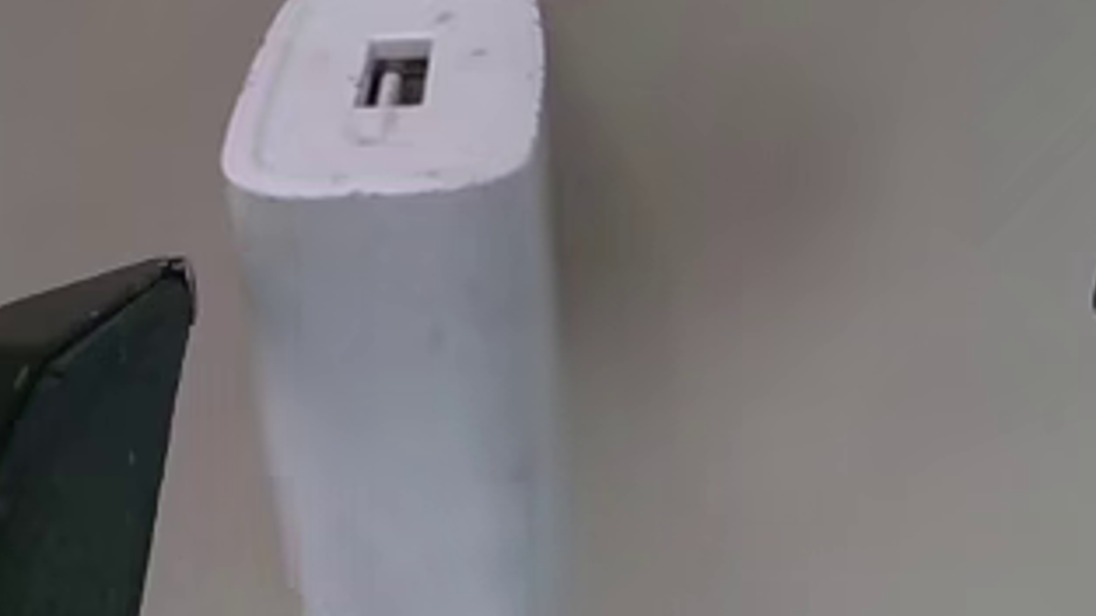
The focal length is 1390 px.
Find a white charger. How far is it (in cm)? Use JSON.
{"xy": [383, 152], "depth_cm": 10.0}
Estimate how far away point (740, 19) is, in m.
0.12
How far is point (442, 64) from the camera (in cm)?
11.0
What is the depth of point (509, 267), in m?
0.10
